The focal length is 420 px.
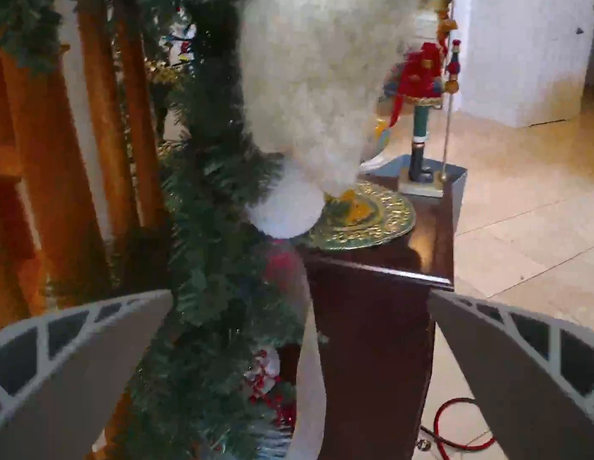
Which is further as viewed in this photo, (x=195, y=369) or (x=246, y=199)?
(x=195, y=369)

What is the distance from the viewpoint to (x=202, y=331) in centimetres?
33.7

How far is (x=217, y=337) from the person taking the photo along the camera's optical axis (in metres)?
0.34

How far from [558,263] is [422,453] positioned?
1.18m

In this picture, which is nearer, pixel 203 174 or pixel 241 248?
pixel 203 174

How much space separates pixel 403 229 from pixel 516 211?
6.118 ft

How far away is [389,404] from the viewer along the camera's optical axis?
0.67m

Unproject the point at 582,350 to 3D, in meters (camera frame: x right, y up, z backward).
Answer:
(0.052, -0.023, -0.071)

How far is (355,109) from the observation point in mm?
141

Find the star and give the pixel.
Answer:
(316, 45)

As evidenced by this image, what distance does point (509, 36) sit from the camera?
3366 millimetres

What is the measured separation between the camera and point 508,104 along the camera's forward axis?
11.892 ft

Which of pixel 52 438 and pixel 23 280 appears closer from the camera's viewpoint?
pixel 52 438

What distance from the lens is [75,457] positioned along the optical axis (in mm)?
76

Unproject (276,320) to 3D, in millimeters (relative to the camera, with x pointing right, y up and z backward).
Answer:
(-17, -81, -370)

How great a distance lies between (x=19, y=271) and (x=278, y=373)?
309mm

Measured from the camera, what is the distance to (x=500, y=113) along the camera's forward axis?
370.5 cm

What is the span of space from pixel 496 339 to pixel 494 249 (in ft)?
6.51
